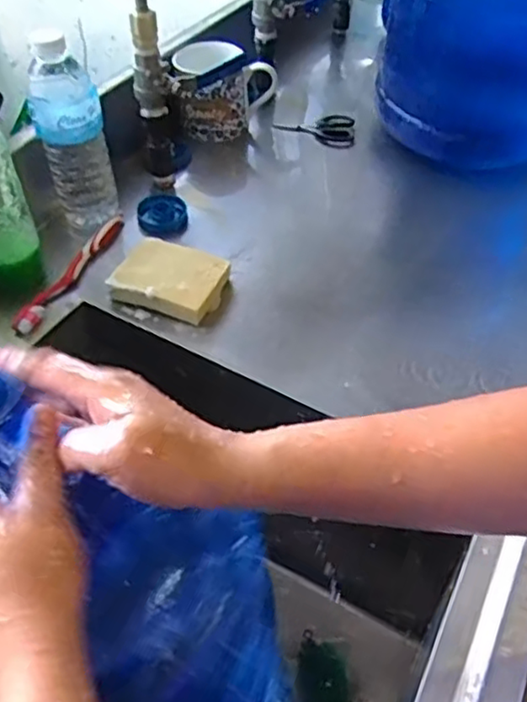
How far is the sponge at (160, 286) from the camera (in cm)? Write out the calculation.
Opposite edges: (114, 270), (221, 302)
Actual span parallel to the image plane ≈ 11.2 cm
Apparent span = √((221 - 114)² + (302 - 270)²) = 112 px
Focal length ≈ 670 px
Distance = focal length × actual span / apparent span = 670 × 11.2 / 112 = 67.0 cm
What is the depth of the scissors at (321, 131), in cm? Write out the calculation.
Opposite edges: (272, 125), (355, 133)
Actual span parallel to the image plane ≈ 11.3 cm
Apparent span = √((355 - 272)² + (133 - 125)²) = 83 px
Distance = focal length × actual span / apparent span = 670 × 11.3 / 83 = 91.2 cm
